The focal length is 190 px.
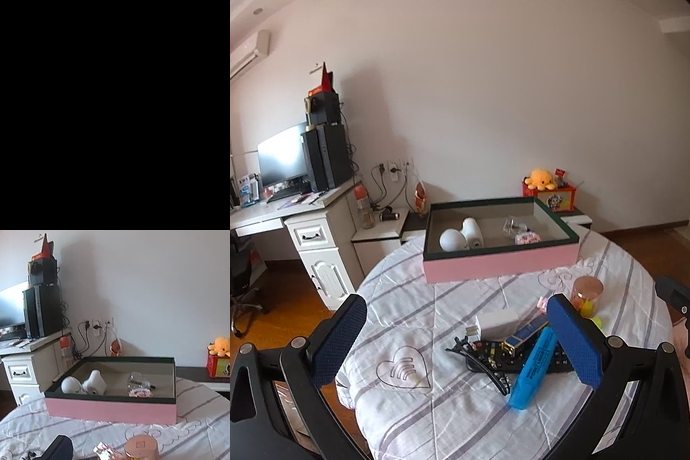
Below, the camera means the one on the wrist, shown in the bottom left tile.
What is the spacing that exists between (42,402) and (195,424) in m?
0.363

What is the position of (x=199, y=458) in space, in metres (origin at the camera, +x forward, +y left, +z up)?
(0.226, -0.122, -0.166)

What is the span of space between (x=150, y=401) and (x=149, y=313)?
1.122 metres

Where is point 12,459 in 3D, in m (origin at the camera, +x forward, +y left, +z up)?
(0.261, 0.193, -0.184)

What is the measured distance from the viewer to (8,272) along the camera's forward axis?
5.360 feet

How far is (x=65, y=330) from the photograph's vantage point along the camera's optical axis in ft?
4.958

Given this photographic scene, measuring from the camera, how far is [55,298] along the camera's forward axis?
1.392 meters

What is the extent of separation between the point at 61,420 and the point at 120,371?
0.816ft

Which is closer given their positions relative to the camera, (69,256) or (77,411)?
(77,411)

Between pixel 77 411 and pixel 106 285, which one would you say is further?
pixel 106 285

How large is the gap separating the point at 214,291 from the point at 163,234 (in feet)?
1.872

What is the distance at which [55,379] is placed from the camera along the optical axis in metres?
1.316

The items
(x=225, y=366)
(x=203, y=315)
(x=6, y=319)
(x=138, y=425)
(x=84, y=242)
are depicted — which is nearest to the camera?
(x=138, y=425)

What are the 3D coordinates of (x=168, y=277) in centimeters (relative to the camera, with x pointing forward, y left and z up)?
(128.2, -36.2, 49.4)

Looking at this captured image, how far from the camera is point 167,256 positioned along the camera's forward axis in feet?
4.101

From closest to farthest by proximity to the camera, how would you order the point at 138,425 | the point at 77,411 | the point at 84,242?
1. the point at 138,425
2. the point at 77,411
3. the point at 84,242

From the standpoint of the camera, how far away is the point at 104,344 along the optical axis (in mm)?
1516

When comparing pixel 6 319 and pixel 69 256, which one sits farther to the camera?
pixel 6 319

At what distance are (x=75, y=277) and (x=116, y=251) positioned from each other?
0.370 meters

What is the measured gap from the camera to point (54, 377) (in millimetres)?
1323

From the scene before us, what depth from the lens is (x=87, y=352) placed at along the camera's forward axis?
157.1 cm

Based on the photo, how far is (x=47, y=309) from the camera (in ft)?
4.304

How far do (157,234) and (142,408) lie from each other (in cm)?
132.6
